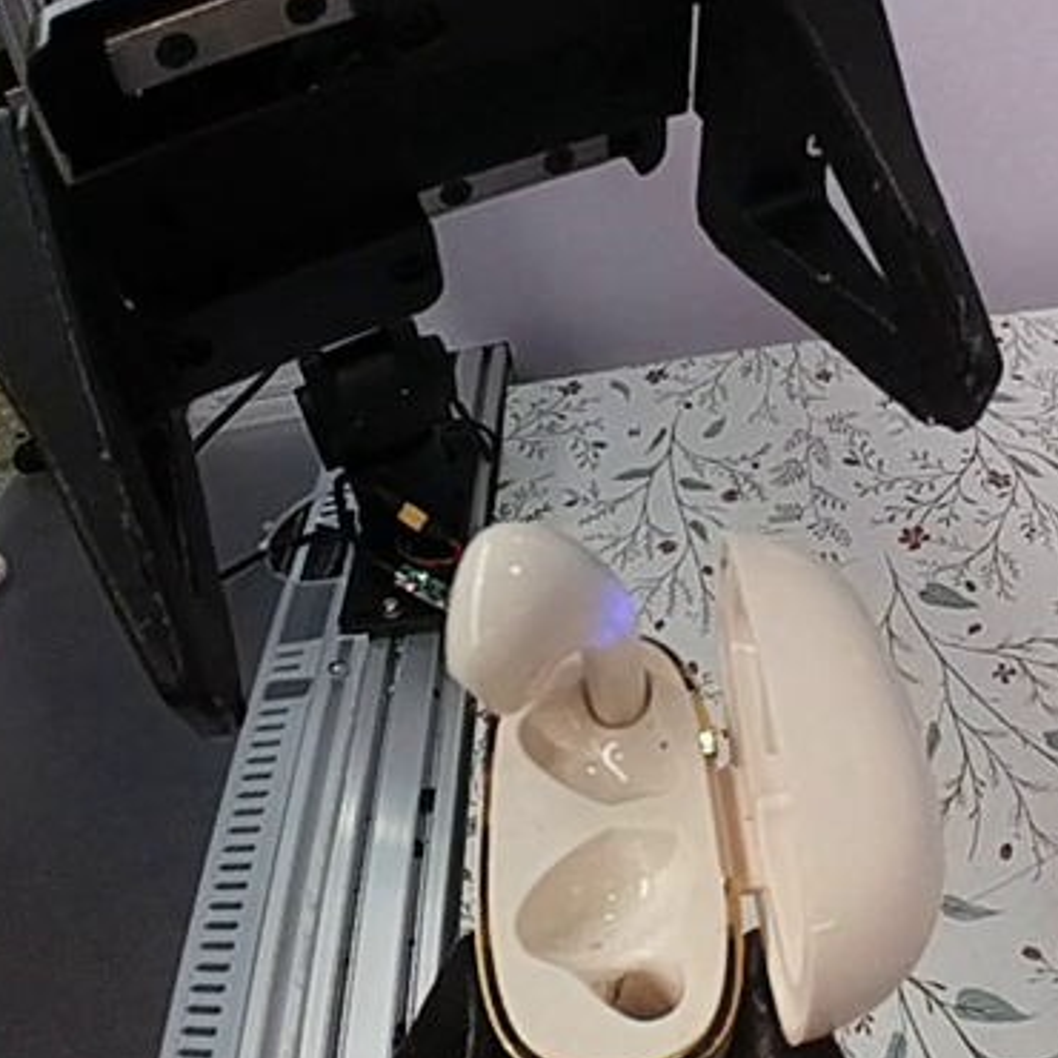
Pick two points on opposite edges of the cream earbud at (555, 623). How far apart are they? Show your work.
True span ≈ 1.9 cm
Endpoints: (451, 610), (635, 633)
Apparent span = √((635 − 451)² + (633 − 610)²) = 185 px
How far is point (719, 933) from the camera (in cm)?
7.5
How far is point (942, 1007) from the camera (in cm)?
32.2
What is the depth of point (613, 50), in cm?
15.0
